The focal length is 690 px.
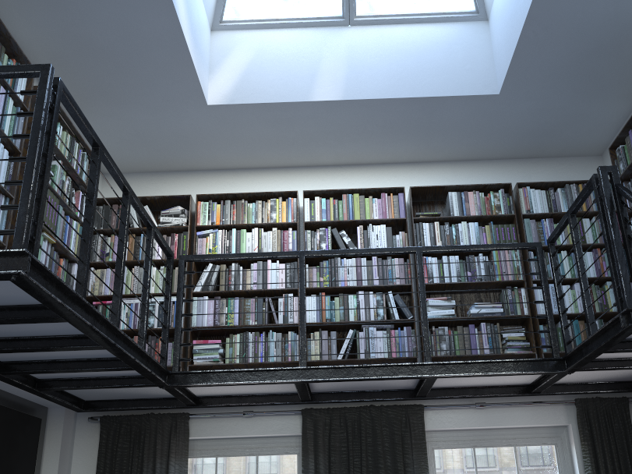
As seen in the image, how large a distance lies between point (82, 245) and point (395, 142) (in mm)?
3253

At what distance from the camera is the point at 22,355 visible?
3994mm

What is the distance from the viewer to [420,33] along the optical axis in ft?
17.9

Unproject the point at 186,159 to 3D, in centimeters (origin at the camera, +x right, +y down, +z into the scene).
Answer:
(-113, -68, 605)

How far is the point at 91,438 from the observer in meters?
5.40

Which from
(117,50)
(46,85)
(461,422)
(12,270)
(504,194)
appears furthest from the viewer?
(504,194)

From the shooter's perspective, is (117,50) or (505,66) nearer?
(117,50)

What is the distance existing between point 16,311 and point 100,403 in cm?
252

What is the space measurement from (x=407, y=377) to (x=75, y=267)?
2.37m

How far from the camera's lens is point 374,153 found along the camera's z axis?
19.7 ft

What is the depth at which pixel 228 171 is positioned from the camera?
6.23 m

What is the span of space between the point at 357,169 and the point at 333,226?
2.28 feet

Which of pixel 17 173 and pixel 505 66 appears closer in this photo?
pixel 17 173

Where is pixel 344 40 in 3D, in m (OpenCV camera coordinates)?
(0.22, -1.56, 5.46)

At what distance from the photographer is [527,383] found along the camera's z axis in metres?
5.27

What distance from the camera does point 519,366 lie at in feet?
14.9

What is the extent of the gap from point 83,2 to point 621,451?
191 inches

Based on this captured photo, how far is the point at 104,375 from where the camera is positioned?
4572mm

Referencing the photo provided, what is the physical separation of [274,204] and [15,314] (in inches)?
114

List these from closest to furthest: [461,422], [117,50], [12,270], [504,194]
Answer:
1. [12,270]
2. [117,50]
3. [461,422]
4. [504,194]

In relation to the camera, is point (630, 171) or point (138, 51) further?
point (630, 171)

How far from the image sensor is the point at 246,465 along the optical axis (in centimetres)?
540

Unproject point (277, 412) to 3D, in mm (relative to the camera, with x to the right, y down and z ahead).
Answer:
(-292, 1349, 5324)
